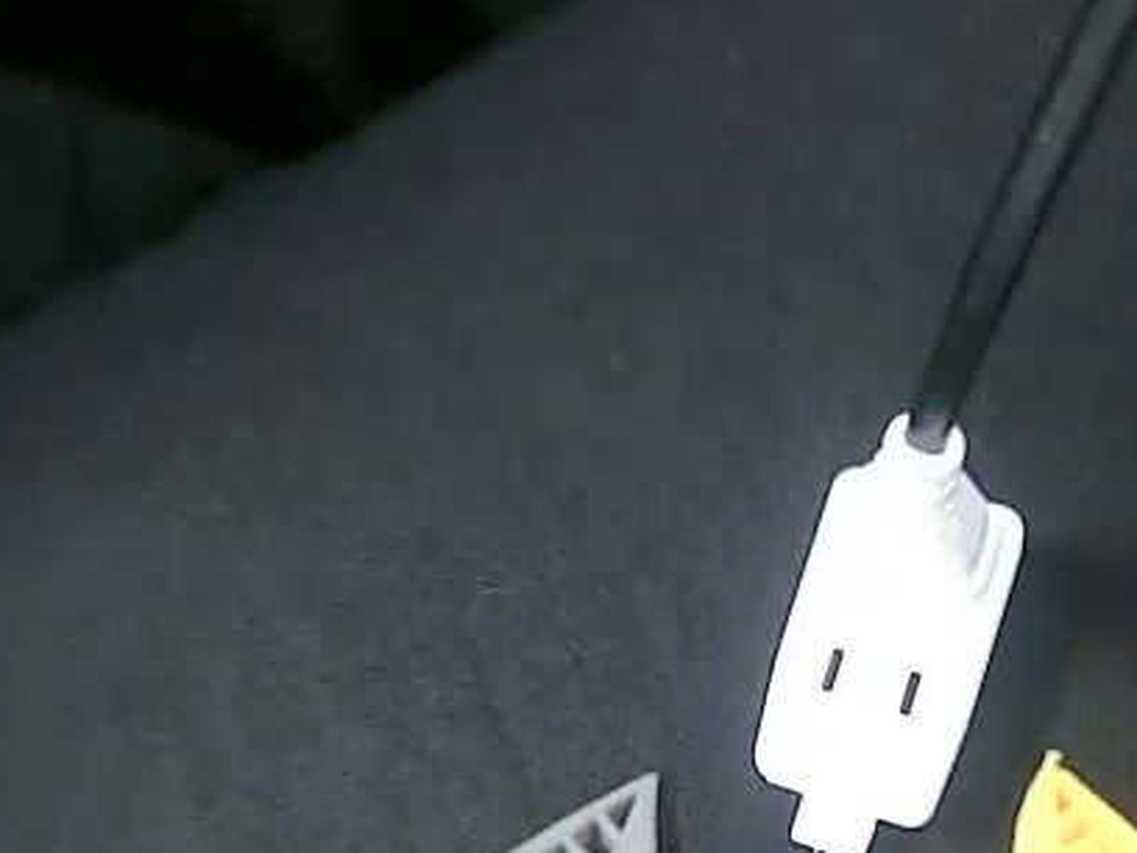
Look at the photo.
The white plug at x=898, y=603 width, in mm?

28 millimeters.

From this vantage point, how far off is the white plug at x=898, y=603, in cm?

17.5 centimeters.

